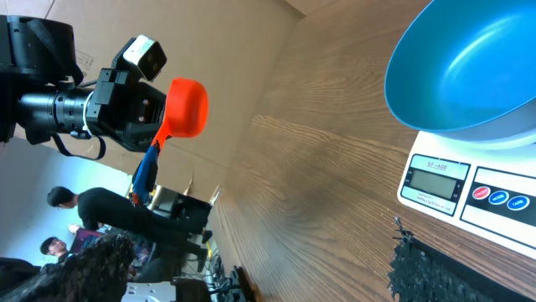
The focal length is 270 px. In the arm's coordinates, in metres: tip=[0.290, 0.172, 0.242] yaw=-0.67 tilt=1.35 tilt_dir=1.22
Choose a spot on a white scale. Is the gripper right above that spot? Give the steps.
White scale: pixel (467, 184)
Where the gripper would land: below the picture
Error right in the picture: about 0.013 m
Error up in the picture: about 0.119 m
Picture right, in the arm's axes = (cos(yaw), sin(yaw)) = (cos(-0.67), sin(-0.67)) = (0.784, -0.621)
Picture up, in the arm's axes = (-sin(yaw), cos(yaw)) = (0.621, 0.784)
Move = error right * picture right + error up * picture up = 0.013 * (0.784, -0.621) + 0.119 * (0.621, 0.784) = (0.084, 0.085) m
Target = tip + move = (0.290, 0.172) + (0.084, 0.085) = (0.374, 0.257) m
Length of the move = sqrt(0.084^2 + 0.085^2) = 0.120 m
Lined up (within 0.02 m)? 0.120 >= 0.02, so no
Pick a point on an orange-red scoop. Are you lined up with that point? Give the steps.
Orange-red scoop: pixel (187, 100)
Where the gripper would land: below the picture
Error right in the picture: about -0.100 m
Error up in the picture: about 0.180 m
Picture right, in the arm's axes = (cos(yaw), sin(yaw)) = (cos(-0.67), sin(-0.67)) = (0.784, -0.621)
Picture up, in the arm's axes = (-sin(yaw), cos(yaw)) = (0.621, 0.784)
Move = error right * picture right + error up * picture up = -0.100 * (0.784, -0.621) + 0.180 * (0.621, 0.784) = (0.033, 0.203) m
Target = tip + move = (0.290, 0.172) + (0.033, 0.203) = (0.323, 0.375) m
Length of the move = sqrt(0.033^2 + 0.203^2) = 0.206 m
Lined up (within 0.02 m)? 0.206 >= 0.02, so no
